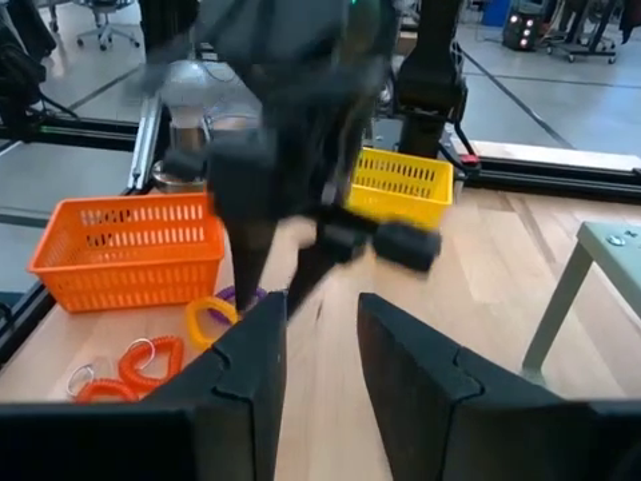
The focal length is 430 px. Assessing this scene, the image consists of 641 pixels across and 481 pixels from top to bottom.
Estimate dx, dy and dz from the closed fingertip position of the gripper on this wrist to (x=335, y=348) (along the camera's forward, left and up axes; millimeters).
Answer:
(246, -10, -70)

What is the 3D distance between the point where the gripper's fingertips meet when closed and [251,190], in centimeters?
10.4

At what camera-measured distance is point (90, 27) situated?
168.47 inches

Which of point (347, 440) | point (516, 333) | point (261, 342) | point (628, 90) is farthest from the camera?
point (628, 90)

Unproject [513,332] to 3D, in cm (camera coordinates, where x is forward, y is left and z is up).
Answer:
(39.4, -16.9, -8.0)

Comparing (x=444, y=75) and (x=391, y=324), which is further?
(x=444, y=75)

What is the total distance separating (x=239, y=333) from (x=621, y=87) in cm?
516.2

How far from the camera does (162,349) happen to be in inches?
13.02

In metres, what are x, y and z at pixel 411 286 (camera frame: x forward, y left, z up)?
(0.432, -0.088, -0.045)

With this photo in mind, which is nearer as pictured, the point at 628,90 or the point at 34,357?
the point at 34,357

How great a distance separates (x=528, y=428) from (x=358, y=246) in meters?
0.209

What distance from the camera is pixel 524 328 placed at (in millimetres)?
399

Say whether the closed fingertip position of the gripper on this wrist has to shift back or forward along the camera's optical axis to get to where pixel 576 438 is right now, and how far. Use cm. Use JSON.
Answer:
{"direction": "back", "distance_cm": 6.9}

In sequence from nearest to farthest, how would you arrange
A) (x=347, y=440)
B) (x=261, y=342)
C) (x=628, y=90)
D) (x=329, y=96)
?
(x=261, y=342)
(x=329, y=96)
(x=347, y=440)
(x=628, y=90)

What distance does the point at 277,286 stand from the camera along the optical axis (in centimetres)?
41.2

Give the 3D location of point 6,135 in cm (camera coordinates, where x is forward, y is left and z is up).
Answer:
(62.6, 48.4, 16.2)

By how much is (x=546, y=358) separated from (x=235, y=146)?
1.045 ft

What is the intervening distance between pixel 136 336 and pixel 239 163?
0.714 ft

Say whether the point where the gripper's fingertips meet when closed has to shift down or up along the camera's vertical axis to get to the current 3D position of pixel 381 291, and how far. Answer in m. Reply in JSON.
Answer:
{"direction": "down", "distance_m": 0.031}

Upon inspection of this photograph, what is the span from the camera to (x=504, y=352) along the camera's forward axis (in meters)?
0.373

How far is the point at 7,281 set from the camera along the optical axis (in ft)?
4.984

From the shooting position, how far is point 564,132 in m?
3.144

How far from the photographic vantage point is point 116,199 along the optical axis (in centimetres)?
40.5

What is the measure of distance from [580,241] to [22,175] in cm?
260.2

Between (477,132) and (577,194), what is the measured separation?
2.536 m

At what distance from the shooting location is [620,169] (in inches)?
27.01

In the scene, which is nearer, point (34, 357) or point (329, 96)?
point (329, 96)
